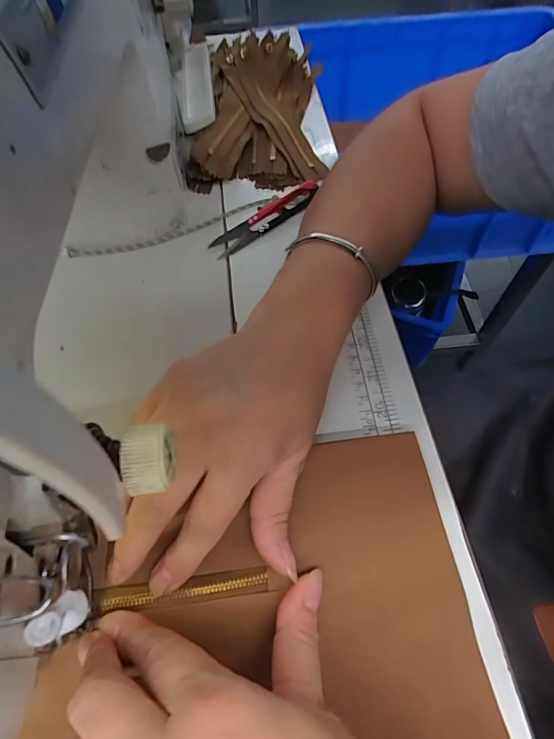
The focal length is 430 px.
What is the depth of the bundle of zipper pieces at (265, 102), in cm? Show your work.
Edges: (269, 31), (269, 188)
Real size ≈ 15.6 cm
Size in the image = 188 - 31 = 157 px
Distance = focal length × real size / size in the image = 430 × 15.6 / 157 = 42.7 cm
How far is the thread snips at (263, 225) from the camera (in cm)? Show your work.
Edges: (209, 248), (315, 182)
Real size ≈ 10.3 cm
Size in the image = √((315 - 209)² + (248 - 182)²) = 125 px
Distance = focal length × real size / size in the image = 430 × 10.3 / 125 = 35.4 cm
